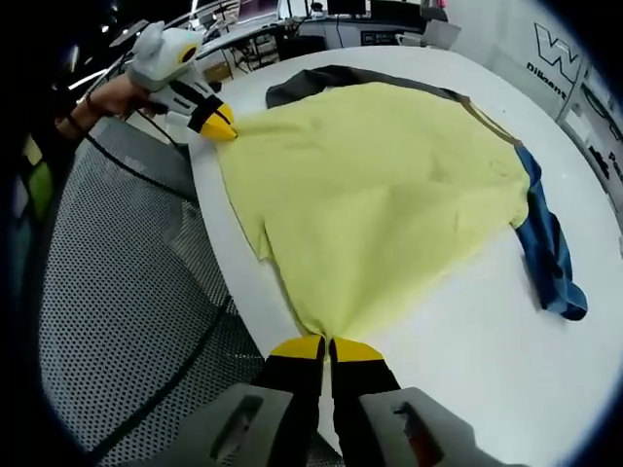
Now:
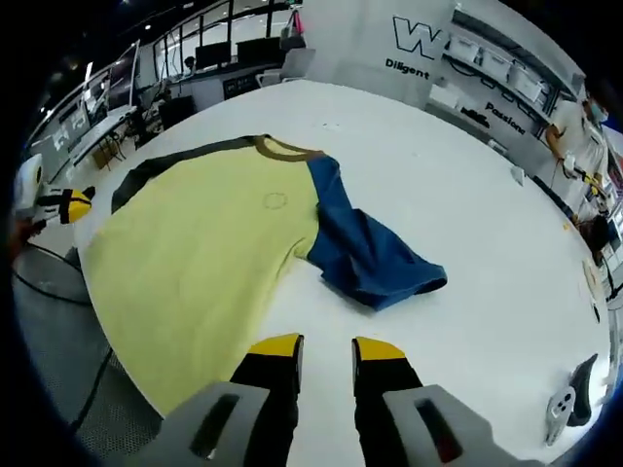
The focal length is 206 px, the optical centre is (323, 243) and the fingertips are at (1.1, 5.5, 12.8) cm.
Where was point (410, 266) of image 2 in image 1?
[571, 285]
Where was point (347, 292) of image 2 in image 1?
[535, 279]
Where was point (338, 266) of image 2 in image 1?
[538, 252]
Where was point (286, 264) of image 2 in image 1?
[503, 226]
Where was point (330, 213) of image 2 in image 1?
[539, 204]
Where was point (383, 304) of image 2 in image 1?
[551, 305]
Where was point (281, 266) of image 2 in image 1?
[501, 225]
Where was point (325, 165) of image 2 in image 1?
[528, 158]
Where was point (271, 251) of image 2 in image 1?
[497, 209]
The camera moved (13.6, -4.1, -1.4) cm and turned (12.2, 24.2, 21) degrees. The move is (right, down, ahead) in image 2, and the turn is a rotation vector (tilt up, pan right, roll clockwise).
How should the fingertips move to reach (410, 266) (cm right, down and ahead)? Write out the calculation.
Same point in image 1: (571, 285)
Lens distortion: too large to triangulate
Depth ≈ 19.6 cm
Right of the camera ≈ 8.8 cm
Down from the camera ≈ 2.3 cm
From the fingertips = (right, down, depth) - fingertips = (8.8, 2.3, 19.6) - (1.1, 5.5, 12.8) = (7.7, -3.2, 6.8) cm
Would closing now pinch that exact spot? no
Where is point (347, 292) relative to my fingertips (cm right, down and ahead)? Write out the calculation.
Same point in image 1: (535, 279)
Lens distortion: too large to triangulate
Depth ≈ 20.1 cm
Right of the camera = (x - centre x) · depth / focal length = (347 - 323) · 20.1 / 206 = 2.3 cm
Down from the camera = (y - centre y) · depth / focal length = (292 - 243) · 20.1 / 206 = 4.8 cm
From the fingertips = (right, down, depth) - fingertips = (2.3, 4.8, 20.1) - (1.1, 5.5, 12.8) = (1.2, -0.7, 7.3) cm
Would closing now pinch that exact spot? no
